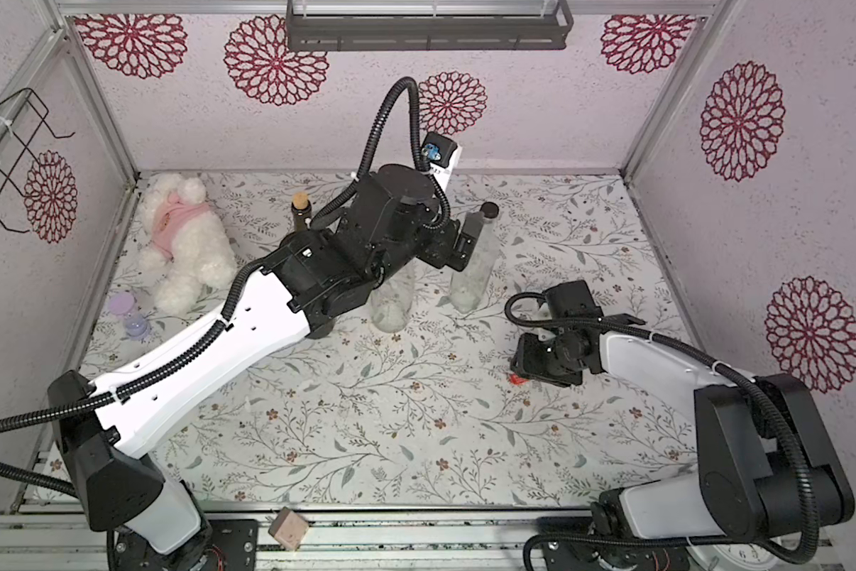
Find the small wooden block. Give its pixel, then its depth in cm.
(289, 530), 75.4 cm
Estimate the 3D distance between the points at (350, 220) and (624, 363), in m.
0.38
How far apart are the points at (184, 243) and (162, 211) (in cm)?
8.5
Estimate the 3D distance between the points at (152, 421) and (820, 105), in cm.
97.0
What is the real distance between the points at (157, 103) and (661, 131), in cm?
109.3
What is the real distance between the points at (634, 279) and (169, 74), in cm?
102.2
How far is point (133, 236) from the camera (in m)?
1.13
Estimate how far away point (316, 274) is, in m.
0.47
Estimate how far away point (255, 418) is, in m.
0.88
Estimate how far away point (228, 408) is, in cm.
88.7
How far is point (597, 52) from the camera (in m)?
1.05
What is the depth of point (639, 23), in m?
1.00
